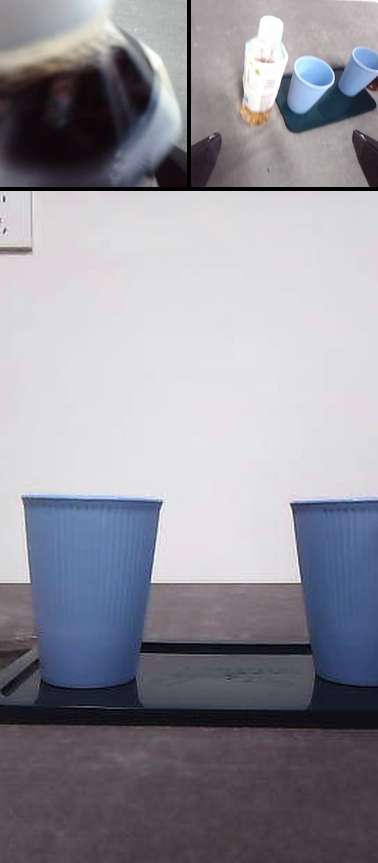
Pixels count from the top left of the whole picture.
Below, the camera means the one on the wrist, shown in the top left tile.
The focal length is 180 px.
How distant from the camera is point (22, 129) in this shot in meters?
0.162

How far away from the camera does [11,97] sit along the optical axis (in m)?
0.211

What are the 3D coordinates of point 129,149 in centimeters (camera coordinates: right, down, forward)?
(2.9, 4.4, 14.0)

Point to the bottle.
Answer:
(70, 105)

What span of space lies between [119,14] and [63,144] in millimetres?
378

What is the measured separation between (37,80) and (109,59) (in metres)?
0.103

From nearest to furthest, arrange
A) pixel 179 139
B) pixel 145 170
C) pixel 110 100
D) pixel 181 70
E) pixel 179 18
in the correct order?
pixel 145 170 < pixel 110 100 < pixel 179 139 < pixel 181 70 < pixel 179 18

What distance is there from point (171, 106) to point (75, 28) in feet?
0.685

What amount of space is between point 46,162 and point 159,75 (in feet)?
0.709

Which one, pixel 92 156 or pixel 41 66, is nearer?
pixel 92 156

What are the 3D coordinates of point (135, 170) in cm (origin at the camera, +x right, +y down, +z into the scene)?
(3.3, 6.1, 13.9)

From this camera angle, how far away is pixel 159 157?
0.316 feet

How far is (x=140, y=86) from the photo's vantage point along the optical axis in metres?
0.217

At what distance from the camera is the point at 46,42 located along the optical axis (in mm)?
294

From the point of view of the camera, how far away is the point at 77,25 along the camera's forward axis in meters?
0.322

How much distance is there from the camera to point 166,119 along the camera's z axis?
22.9 centimetres

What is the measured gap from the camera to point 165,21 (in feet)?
1.243

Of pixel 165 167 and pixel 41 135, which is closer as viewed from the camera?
pixel 165 167
